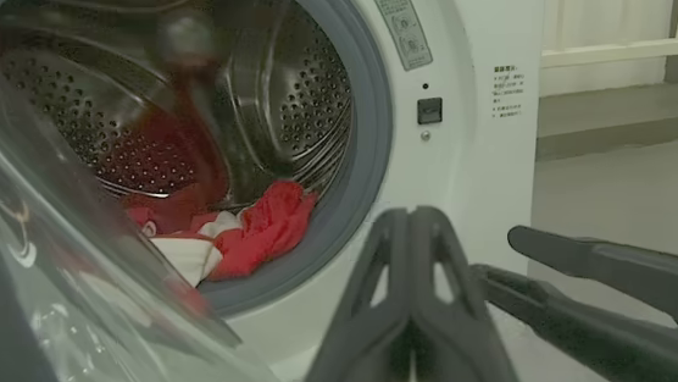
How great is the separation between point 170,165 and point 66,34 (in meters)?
0.216

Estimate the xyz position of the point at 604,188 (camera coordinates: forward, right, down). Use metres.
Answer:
(1.159, 0.535, -0.001)

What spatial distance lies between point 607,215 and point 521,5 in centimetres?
77.9

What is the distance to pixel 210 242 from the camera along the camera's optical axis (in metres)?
0.547

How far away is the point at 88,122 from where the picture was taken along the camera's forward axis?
0.773 m

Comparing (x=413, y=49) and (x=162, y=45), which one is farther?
(x=162, y=45)

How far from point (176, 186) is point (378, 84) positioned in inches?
19.13

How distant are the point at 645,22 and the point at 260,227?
1.095 meters

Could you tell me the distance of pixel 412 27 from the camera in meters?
0.431

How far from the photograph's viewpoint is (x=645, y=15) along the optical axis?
1.222 metres

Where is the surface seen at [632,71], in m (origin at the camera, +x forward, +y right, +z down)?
(1.341, 0.705, -0.284)

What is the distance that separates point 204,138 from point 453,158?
1.454 ft

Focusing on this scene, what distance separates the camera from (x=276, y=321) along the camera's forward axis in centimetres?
53.8

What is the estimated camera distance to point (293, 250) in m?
0.531

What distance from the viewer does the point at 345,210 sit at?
1.631 ft

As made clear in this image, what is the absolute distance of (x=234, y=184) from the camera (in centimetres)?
86.0

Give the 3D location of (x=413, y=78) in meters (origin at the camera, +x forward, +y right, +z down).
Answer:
(0.452, 0.057, -0.086)

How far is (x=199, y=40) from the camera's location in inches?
29.97

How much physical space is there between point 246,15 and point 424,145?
1.166 ft
